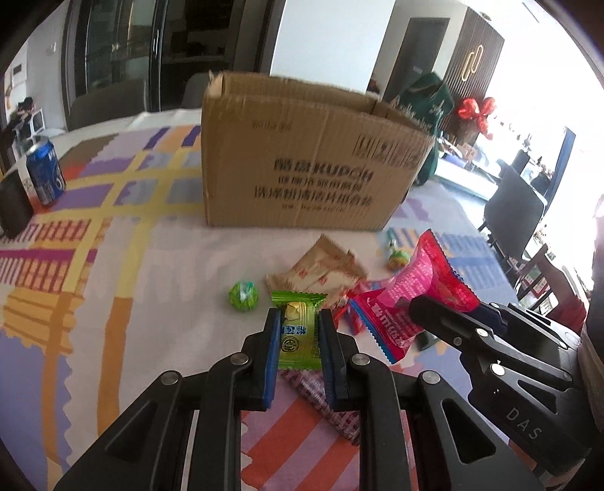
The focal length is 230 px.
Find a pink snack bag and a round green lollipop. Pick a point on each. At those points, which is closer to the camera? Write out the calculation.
Pink snack bag: at (415, 292), depth ≈ 12.9 cm
Round green lollipop: at (244, 296), depth ≈ 18.4 cm
Compare the depths: 12.9 < 18.4
Closer: pink snack bag
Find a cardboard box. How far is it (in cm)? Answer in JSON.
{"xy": [302, 159], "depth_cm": 19.4}
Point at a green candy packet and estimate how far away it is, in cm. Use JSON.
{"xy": [299, 332], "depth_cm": 11.4}
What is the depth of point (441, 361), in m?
0.196
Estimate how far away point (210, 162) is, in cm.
18.0
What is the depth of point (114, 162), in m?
0.303
